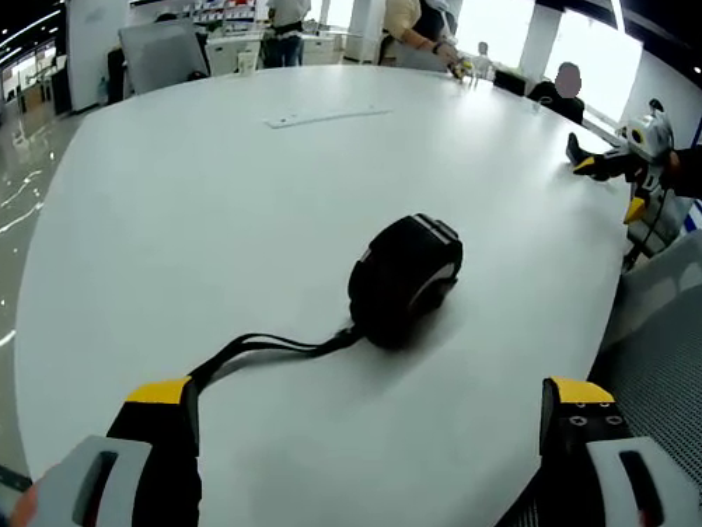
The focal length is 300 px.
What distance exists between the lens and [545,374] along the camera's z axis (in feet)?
0.70

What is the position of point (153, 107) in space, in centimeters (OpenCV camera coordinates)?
(-54.7, -40.2, 58.4)

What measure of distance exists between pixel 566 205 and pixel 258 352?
56.1cm

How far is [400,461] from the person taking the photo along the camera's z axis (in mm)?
165

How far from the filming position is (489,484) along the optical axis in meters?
0.15

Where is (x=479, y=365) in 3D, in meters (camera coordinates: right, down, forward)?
(0.105, 0.086, 0.219)

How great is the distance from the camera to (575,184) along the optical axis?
53.7 centimetres

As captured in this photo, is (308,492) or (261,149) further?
(261,149)

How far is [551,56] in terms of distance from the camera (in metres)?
3.15

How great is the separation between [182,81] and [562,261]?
4.439 feet

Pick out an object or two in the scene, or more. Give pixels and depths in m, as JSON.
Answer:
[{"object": "black tape measure", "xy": [405, 278], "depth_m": 0.179}]

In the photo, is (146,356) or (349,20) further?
(349,20)

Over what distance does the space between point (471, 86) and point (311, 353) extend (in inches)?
60.37

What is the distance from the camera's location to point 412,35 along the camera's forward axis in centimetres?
112.5

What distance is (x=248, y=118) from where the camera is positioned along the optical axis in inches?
20.55

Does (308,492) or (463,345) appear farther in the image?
(463,345)

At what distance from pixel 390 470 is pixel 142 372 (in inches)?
7.68

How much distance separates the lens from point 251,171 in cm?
38.0
